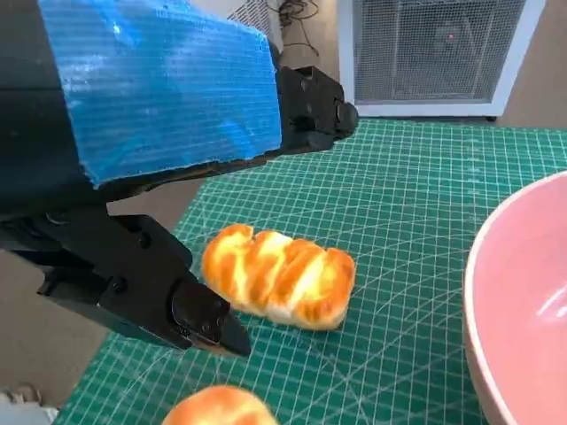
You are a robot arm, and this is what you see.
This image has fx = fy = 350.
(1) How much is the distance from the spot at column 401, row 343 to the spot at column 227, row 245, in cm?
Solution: approximately 14 cm
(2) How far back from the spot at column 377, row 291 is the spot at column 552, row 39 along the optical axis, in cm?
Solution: approximately 139 cm
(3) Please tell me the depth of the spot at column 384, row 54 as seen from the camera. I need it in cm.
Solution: approximately 129 cm
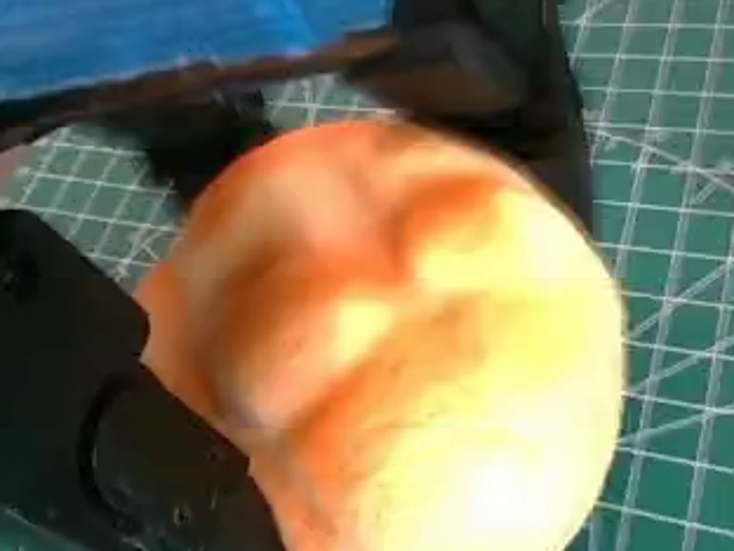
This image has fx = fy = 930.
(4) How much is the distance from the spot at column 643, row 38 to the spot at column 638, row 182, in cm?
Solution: approximately 4 cm
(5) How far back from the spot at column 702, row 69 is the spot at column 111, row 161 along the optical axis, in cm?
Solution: approximately 4 cm
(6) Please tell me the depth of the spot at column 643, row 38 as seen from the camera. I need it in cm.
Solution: approximately 20 cm
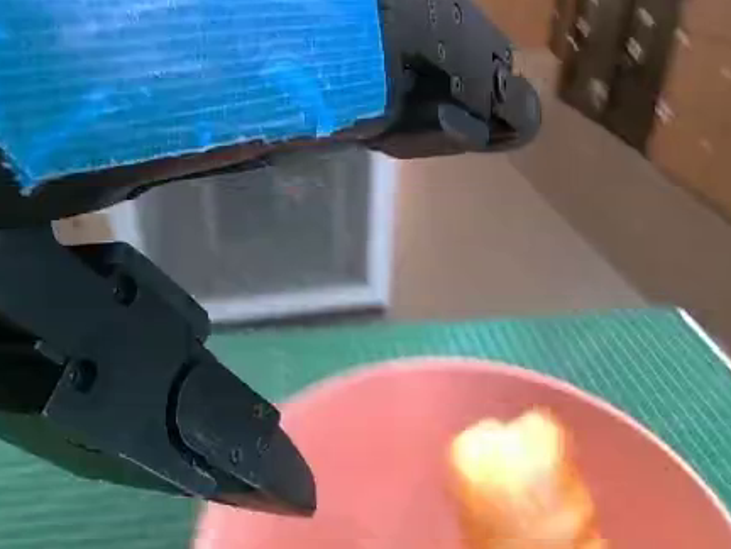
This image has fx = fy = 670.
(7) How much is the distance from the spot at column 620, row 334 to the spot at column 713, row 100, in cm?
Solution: approximately 209 cm
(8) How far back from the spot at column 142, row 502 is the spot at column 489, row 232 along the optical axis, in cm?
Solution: approximately 174 cm
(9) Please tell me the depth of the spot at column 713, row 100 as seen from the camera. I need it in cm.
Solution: approximately 223 cm
